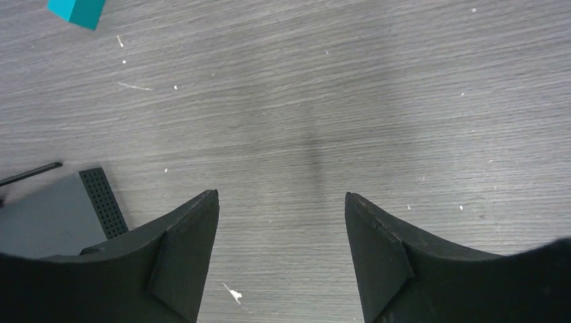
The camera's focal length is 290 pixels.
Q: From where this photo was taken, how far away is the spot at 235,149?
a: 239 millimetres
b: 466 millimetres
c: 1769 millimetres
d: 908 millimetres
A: a: 239 millimetres
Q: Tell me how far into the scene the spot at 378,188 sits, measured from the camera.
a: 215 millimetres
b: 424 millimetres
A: a: 215 millimetres
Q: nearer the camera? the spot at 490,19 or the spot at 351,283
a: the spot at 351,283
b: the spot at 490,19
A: b: the spot at 490,19
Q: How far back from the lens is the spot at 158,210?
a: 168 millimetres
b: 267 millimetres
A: b: 267 millimetres
